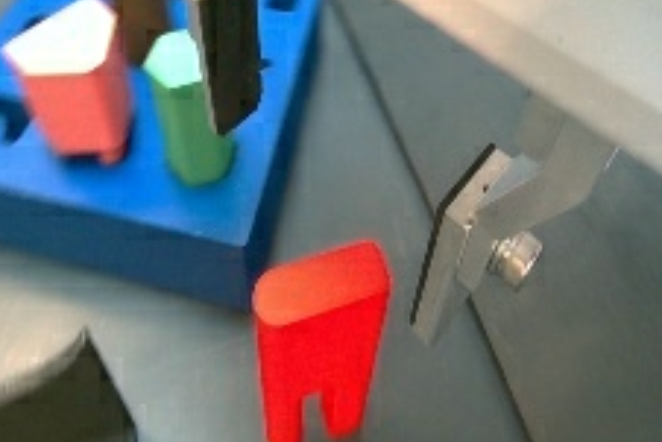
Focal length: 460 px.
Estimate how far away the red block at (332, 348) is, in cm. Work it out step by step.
Physical size ≈ 5.2 cm
Edge pixels: (259, 355), (379, 344)
Size in the image = sqrt((379 - 259)^2 + (355 - 344)^2) = 121 px
Distance from the camera = focal length * physical size / size in the image = 460 * 5.2 / 121 = 19.8 cm
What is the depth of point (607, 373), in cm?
22.4
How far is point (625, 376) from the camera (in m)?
0.218
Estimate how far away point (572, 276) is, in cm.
24.3
